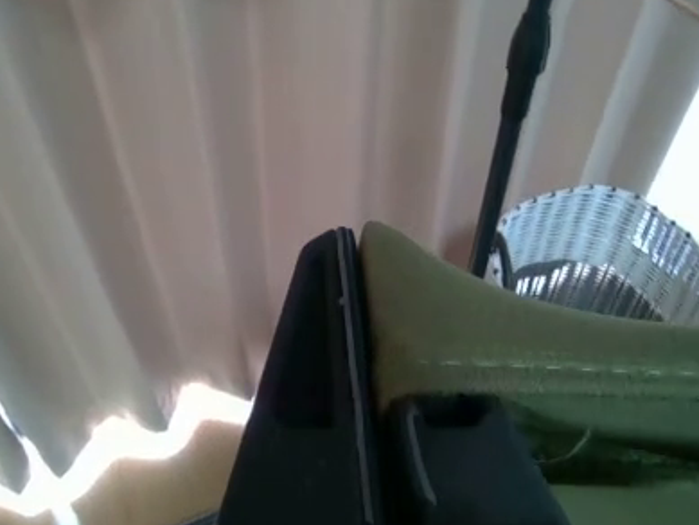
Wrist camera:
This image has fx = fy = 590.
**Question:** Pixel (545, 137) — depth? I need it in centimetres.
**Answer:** 96.2 centimetres.

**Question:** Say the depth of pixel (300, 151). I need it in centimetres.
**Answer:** 78.5 centimetres.

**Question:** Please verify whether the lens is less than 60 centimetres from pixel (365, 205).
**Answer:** No.

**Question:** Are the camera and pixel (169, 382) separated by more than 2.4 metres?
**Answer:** No.

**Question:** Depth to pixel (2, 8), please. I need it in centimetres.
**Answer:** 53.1 centimetres.

